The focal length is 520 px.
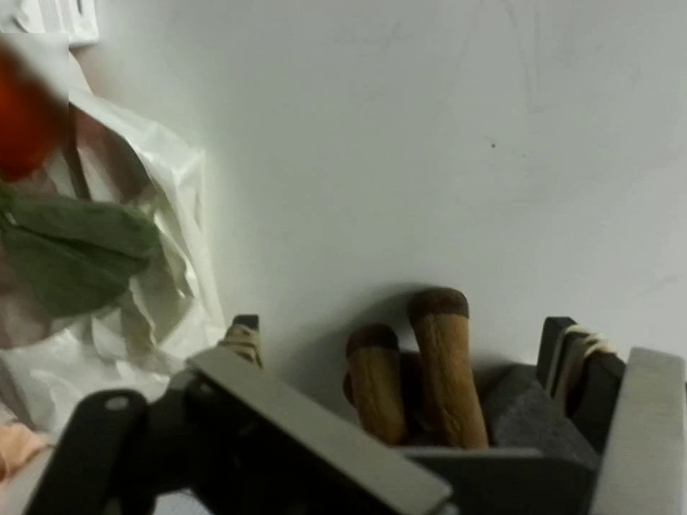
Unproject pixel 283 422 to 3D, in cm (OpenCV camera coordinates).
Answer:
(-1.0, 2.8, 9.0)

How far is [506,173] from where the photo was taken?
272mm

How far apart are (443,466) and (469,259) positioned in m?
0.210

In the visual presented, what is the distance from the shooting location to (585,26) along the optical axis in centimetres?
23.7

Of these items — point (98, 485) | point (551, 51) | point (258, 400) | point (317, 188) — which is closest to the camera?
point (98, 485)

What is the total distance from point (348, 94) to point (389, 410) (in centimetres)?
16.8

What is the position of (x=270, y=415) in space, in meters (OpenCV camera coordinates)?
(-0.013, 0.028, 0.092)

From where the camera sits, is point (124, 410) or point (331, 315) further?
point (331, 315)

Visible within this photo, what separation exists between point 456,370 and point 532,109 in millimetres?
131

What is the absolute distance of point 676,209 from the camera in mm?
255

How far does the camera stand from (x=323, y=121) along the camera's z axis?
0.949ft

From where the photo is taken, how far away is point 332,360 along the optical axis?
0.351 m

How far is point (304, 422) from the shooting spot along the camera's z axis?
9.0 cm

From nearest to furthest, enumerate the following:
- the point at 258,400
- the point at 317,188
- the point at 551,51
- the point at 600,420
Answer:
the point at 258,400 → the point at 600,420 → the point at 551,51 → the point at 317,188

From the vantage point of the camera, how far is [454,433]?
260mm

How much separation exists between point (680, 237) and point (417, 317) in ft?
0.419

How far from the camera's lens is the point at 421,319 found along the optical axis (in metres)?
0.286

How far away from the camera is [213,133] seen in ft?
1.022

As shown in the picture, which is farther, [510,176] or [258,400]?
[510,176]

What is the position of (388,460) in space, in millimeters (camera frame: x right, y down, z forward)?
(7, 32, 83)

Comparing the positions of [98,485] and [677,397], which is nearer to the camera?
[98,485]

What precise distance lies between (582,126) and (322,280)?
16.4cm

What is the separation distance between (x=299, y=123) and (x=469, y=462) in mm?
234
